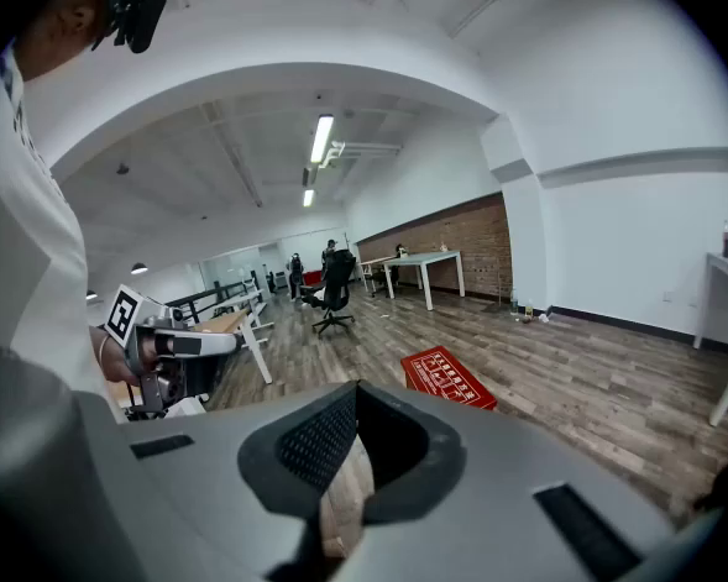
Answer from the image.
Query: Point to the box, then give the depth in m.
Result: (449, 375), 0.6m
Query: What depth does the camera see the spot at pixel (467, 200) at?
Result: Roughly 2.1m
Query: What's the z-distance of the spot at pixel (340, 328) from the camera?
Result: Roughly 2.6m
